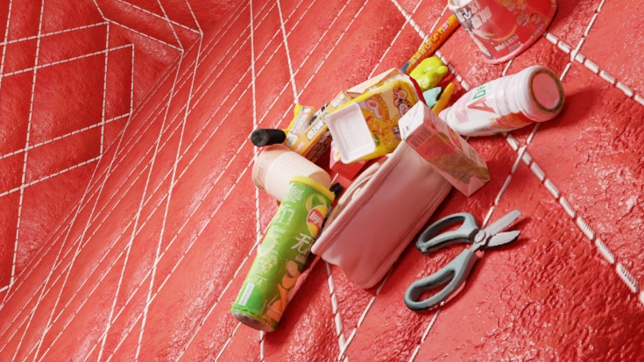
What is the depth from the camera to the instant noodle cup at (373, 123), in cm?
116.5
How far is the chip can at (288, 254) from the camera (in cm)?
114.7
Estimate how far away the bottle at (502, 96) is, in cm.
103.5
